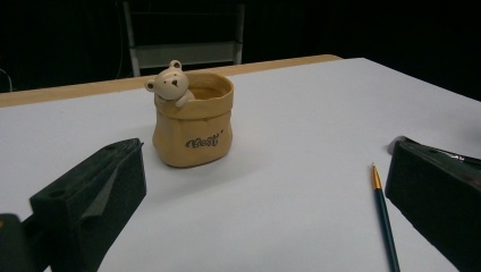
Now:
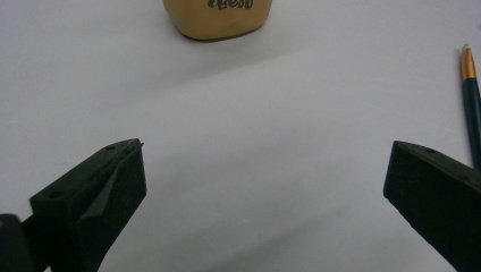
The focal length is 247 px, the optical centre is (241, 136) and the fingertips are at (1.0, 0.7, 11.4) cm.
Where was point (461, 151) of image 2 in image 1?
[379, 250]
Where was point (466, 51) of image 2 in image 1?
[373, 168]
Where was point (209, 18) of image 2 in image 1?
[186, 154]
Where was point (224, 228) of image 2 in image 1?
out of view
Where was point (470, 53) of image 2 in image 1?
[375, 170]
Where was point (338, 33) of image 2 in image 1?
[283, 157]
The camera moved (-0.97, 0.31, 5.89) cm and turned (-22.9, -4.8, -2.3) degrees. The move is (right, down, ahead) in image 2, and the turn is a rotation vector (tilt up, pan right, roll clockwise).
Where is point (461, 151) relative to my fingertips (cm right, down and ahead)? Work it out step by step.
Match in image 1: (379, 250)
Lens distortion: small
Corrected for the turn = (379, 250) rotated by (22.9, 4.8, 2.3) degrees = (389, 152)
Disparity in x = 389 - 461 = -72 px
Pixels from centre = 389 - 241 = 148 px
Depth = (focal length * move right - pixels from centre * move ahead) / disparity = (247 * (-0.97) - 148 * 5.89) / (-72) = (-239.59 - 871.72) / (-72) = -1111.31 / (-72) = 15.4 cm
Right of the camera ~ 13.9 cm
Down from the camera ~ 0.9 cm
Offset = (right, down, depth) - fingertips = (13.9, 0.9, 15.4) - (1.0, 0.7, 11.4) = (12.9, 0.2, 4.0) cm
Between the fingers? no
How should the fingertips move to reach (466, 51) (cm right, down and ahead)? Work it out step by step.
Match in image 1: (373, 168)
Lens distortion: small
Corrected for the turn = (373, 168) rotated by (22.9, 4.8, 2.3) degrees = (405, 73)
Disparity in x = 405 - 466 = -61 px
Pixels from centre = 405 - 241 = 164 px
Depth = (focal length * move right - pixels from centre * move ahead) / disparity = (247 * (-0.97) - 164 * 5.89) / (-61) = (-239.59 - 965.96) / (-61) = -1205.55 / (-61) = 19.8 cm
Right of the camera ~ 18.2 cm
Down from the camera ~ -6.9 cm
Offset = (right, down, depth) - fingertips = (18.2, -6.9, 19.8) - (1.0, 0.7, 11.4) = (17.2, -7.6, 8.4) cm
Between the fingers? no
